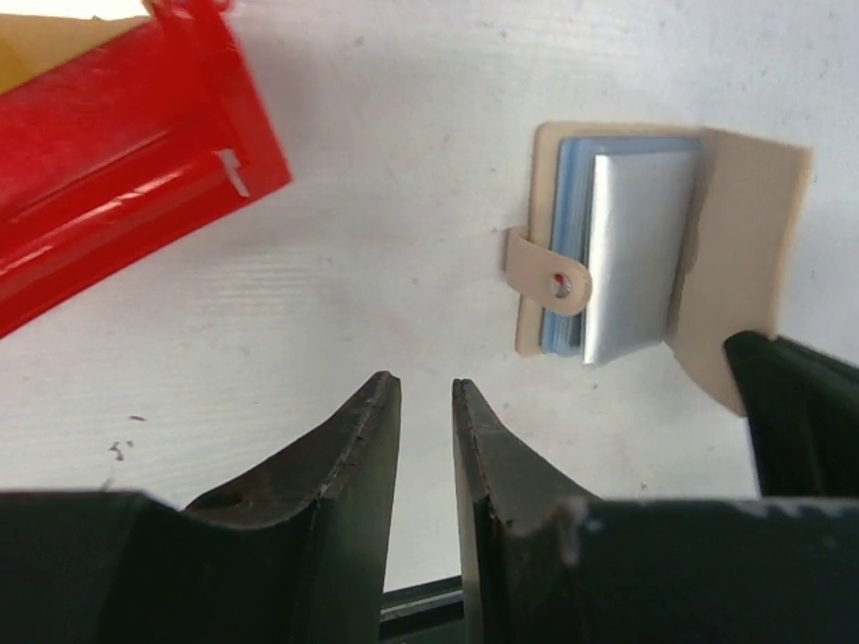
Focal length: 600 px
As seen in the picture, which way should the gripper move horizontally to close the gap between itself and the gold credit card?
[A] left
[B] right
[A]

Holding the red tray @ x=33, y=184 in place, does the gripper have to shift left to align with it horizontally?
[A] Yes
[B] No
[A]

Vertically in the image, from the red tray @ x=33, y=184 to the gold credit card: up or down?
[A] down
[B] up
[B]

